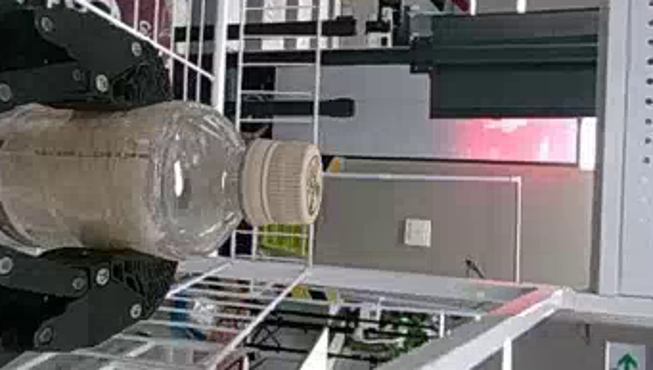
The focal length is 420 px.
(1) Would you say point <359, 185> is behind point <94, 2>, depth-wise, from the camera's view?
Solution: yes
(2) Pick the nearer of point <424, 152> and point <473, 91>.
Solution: Point <473, 91> is nearer.
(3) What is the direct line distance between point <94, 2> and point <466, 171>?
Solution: It's about 1.82 m.
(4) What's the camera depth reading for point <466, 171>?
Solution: It's about 1.97 m away.
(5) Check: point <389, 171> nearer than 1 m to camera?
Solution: no
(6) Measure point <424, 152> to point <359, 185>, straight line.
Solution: I get 0.35 m.
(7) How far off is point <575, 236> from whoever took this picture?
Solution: Estimated at 1.87 m.
